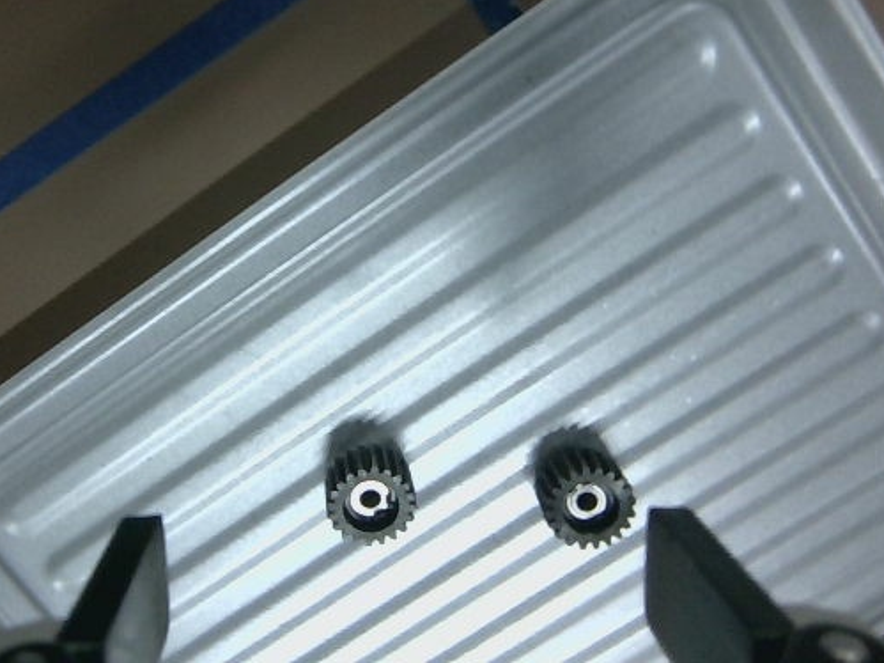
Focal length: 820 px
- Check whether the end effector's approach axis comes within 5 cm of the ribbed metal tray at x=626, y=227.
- No.
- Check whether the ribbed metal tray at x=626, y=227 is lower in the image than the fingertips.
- No.
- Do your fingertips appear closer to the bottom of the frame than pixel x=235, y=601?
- No.
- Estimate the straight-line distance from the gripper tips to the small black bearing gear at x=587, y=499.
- 6.2 cm.
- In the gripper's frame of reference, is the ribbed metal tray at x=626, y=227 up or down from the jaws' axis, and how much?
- Up 5.6 cm.
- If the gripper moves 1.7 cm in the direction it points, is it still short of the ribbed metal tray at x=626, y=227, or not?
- Yes.
